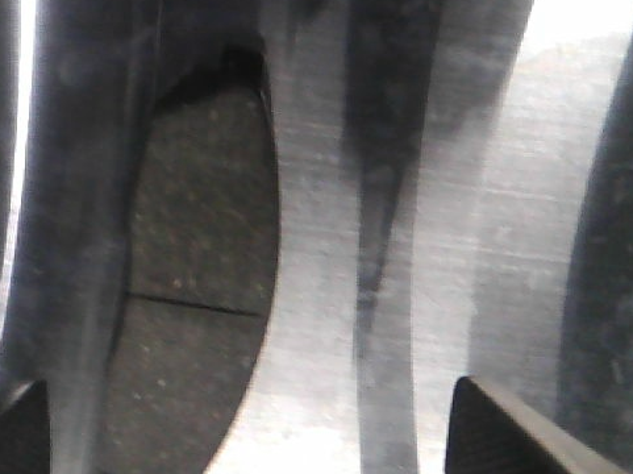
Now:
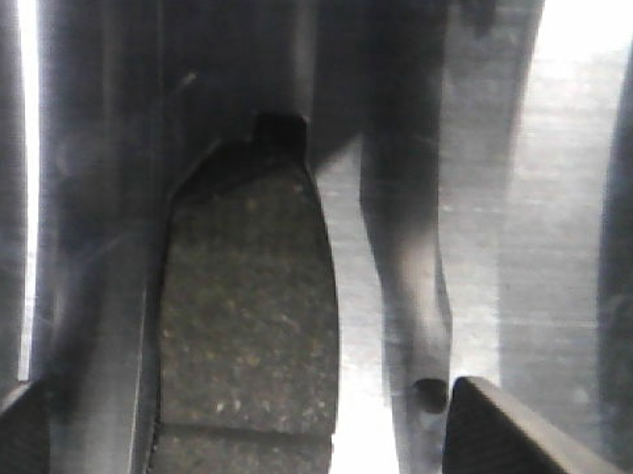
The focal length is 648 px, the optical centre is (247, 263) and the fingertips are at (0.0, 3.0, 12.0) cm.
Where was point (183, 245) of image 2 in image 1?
[157, 144]
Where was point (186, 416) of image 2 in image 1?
[149, 289]
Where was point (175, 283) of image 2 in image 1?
[148, 175]
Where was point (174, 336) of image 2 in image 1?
[144, 220]
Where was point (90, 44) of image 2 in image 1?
out of view
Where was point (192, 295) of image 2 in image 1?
[161, 187]
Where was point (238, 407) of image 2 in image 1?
[192, 285]
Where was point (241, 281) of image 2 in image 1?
[201, 178]
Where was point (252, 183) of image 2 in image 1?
[214, 97]
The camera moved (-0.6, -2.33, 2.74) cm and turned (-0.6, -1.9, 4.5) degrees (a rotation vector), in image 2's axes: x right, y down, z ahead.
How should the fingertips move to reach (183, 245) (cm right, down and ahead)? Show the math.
Same point in image 1: (157, 144)
Lens distortion: small
Without the rotation = (157, 144) rotated by (0.6, 1.9, -4.5) degrees = (169, 144)
Shift in y = 144 - 245 = -101 px
Pixels from centre = 144 - 263 = -119 px
Depth = (focal length * move down - pixels from centre * move ahead) / shift = (648 * (-2.33) - (-119) * 2.74) / (-101) = (-1509.84 - (-326.06)) / (-101) = -1183.78 / (-101) = 11.7 cm
Right of the camera = (x - centre x) * depth / focal length = (183 - 247) * 11.7 / 648 = -1.2 cm
Down from the camera = (y - centre y) * depth / focal length = (245 - 263) * 11.7 / 648 = -0.3 cm
Offset = (right, down, depth) - fingertips = (-1.2, -0.3, 11.7) - (0.0, 3.0, 12.0) = (-1.2, -3.3, -0.3) cm
Would the fingertips close on that exact spot? no
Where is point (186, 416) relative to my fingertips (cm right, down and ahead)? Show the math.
Same point in image 1: (149, 289)
Lens distortion: small
Without the rotation = (149, 289) rotated by (0.6, 1.9, -4.5) degrees = (173, 289)
Shift in y = 289 - 416 = -127 px
Pixels from centre = 289 - 263 = 26 px
Depth = (focal length * move down - pixels from centre * move ahead) / shift = (648 * (-2.33) - 26 * 2.74) / (-127) = (-1509.84 - 71.24) / (-127) = -1581.08 / (-127) = 12.4 cm
Right of the camera = (x - centre x) * depth / focal length = (186 - 247) * 12.4 / 648 = -1.2 cm
Down from the camera = (y - centre y) * depth / focal length = (416 - 263) * 12.4 / 648 = 2.9 cm
Offset = (right, down, depth) - fingertips = (-1.2, 2.9, 12.4) - (0.0, 3.0, 12.0) = (-1.2, -0.1, 0.4) cm
Would the fingertips close on that exact spot? yes
